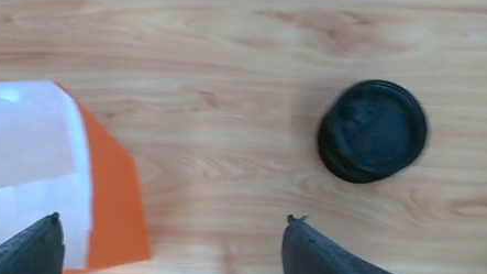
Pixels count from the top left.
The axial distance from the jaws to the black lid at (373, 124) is 24.0 centimeters.
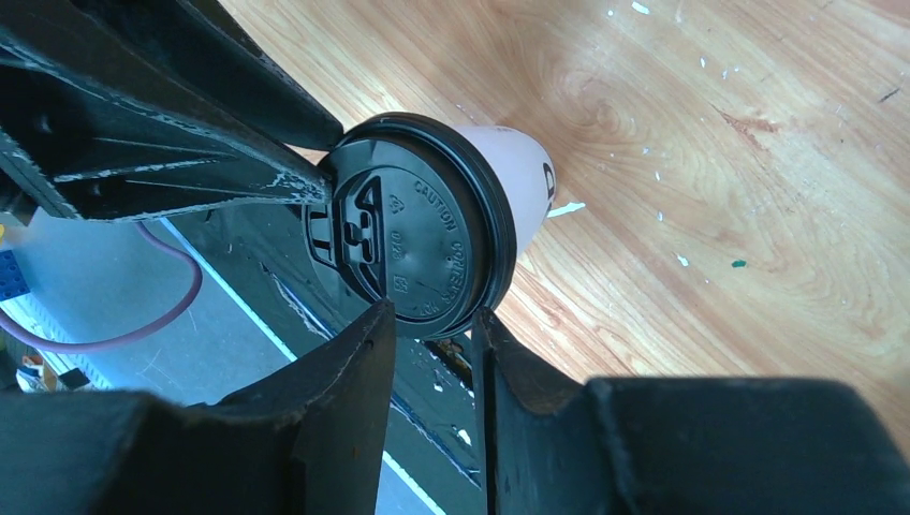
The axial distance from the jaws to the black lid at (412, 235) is 2.8 centimeters.
